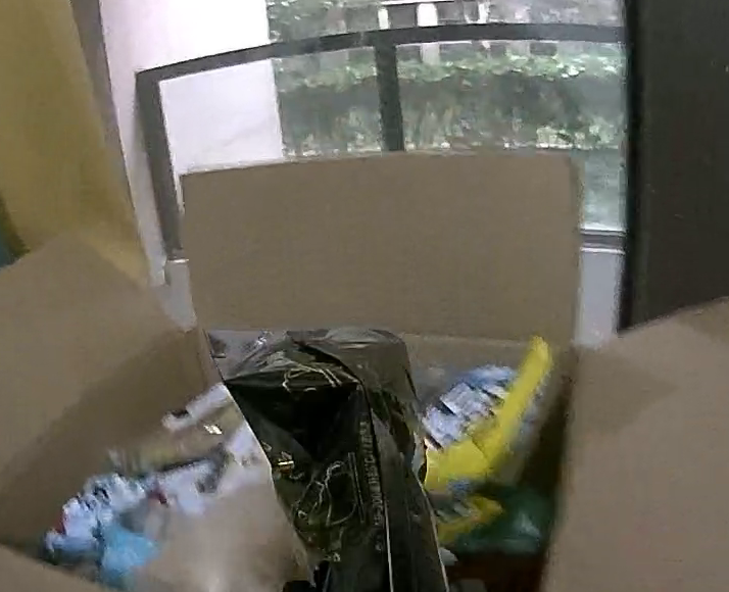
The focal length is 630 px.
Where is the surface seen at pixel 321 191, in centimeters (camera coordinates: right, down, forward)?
(-2.7, -6.6, 39.1)

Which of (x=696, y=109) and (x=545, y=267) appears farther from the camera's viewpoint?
(x=545, y=267)

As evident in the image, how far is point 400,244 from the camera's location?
380 mm

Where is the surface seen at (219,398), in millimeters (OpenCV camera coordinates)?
(-79, 54, 331)

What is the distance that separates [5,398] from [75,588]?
5.91 inches

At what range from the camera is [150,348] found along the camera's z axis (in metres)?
0.413

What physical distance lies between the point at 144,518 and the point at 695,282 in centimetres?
33.1

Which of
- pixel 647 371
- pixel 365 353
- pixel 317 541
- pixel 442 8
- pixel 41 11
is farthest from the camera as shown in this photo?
pixel 442 8

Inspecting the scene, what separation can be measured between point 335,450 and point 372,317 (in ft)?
0.895

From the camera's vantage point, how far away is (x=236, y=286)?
427mm

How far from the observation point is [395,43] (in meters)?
1.644

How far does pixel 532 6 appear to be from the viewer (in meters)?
1.478

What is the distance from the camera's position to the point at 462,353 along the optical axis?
0.383 meters

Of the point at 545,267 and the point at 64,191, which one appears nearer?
the point at 545,267

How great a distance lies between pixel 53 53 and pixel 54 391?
0.211 metres

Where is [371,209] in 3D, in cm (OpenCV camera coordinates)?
(0.4, -5.3, 38.2)

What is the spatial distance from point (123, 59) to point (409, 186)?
67.73 inches

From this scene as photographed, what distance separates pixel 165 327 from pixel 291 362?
12.65 inches

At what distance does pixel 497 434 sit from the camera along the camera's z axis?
26.7cm

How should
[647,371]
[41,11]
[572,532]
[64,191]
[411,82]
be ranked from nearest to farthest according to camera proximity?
1. [572,532]
2. [647,371]
3. [41,11]
4. [64,191]
5. [411,82]

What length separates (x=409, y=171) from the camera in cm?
36.8

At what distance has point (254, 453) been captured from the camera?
318 millimetres

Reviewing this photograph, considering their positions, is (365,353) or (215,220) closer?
(365,353)
